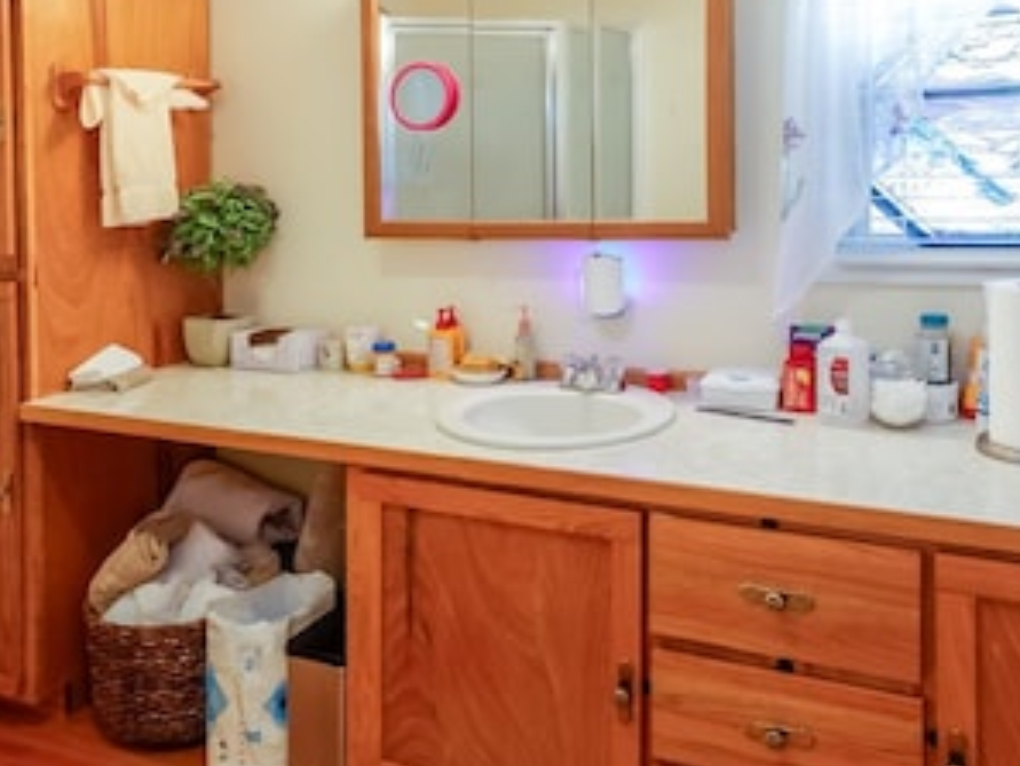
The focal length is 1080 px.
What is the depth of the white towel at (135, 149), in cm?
252.7
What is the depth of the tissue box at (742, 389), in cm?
215.2
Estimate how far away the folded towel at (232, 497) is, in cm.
266.6
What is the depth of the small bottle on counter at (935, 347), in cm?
204.9
